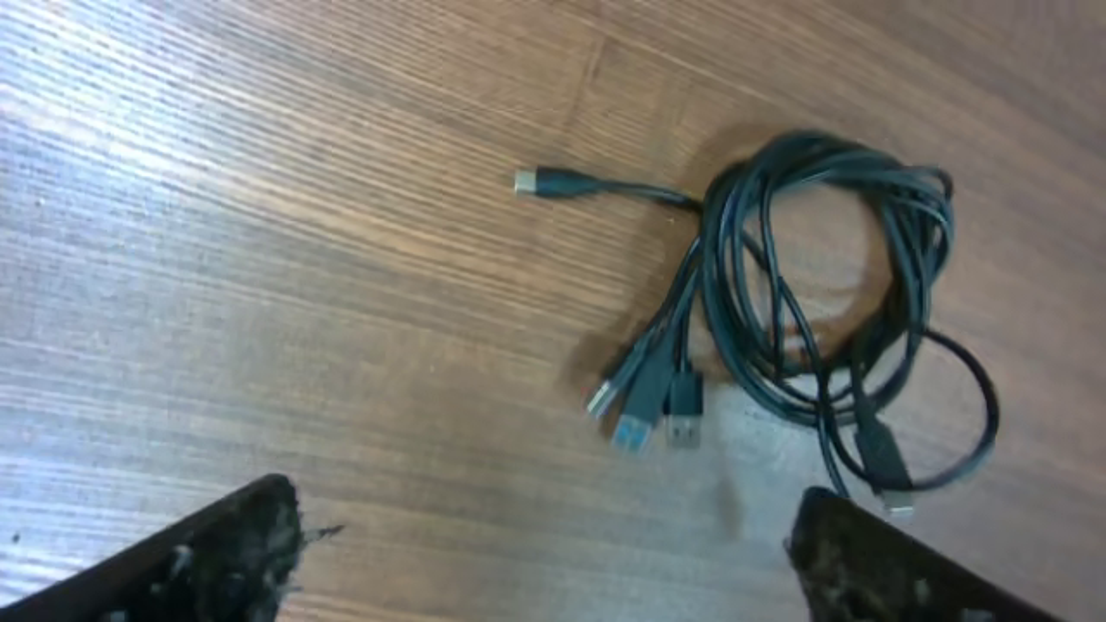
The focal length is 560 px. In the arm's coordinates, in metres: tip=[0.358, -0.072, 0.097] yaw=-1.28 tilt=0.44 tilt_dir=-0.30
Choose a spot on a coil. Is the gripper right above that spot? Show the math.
Coil: at (740, 329)
Where the gripper would land: (473, 378)
Offset right in the image ≈ 0.096 m
Offset up in the image ≈ 0.018 m
Image right, in the arm's axes = (cos(yaw), sin(yaw)) = (cos(-1.28), sin(-1.28)) = (0.287, -0.958)
Image up, in the arm's axes = (-sin(yaw), cos(yaw)) = (0.958, 0.287)
Move = offset right × image right + offset up × image up = 0.096 × (0.287, -0.958) + 0.018 × (0.958, 0.287) = (0.045, -0.087) m
Goal = tip + move = (0.358, -0.072) + (0.045, -0.087) = (0.403, -0.159) m
Length of the move = √(0.045² + (-0.087)²) = 0.098 m
Lined up (within 0.02 m)? 0.098 ≥ 0.02, so no
